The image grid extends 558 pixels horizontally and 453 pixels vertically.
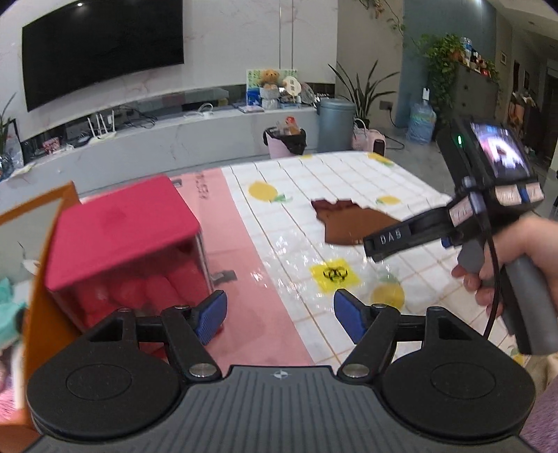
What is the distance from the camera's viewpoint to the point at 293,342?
0.219 metres

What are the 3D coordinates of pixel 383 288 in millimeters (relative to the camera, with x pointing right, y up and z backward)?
(114, -61, -268)

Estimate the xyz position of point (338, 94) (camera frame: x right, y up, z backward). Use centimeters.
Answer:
(47.8, 113.0, -188.6)

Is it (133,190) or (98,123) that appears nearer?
(133,190)

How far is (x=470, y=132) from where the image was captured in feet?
0.427

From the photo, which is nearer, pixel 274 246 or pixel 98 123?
pixel 274 246

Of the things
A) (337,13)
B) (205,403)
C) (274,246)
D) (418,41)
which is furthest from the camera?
(418,41)

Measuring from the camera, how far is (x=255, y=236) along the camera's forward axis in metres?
0.344

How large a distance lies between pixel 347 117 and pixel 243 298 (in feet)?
5.212

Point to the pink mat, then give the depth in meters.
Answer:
(243, 278), 0.282 meters

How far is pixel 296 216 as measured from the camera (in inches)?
15.00

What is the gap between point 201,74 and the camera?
1465mm

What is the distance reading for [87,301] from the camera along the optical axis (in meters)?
0.141

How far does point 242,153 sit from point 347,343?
1.594 meters

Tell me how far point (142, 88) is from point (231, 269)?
66.73 inches

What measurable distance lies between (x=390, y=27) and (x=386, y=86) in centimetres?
60.2

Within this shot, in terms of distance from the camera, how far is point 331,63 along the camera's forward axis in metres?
1.715

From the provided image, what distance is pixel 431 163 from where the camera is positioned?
5.843ft

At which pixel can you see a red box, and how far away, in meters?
[122, 223], 0.166 meters
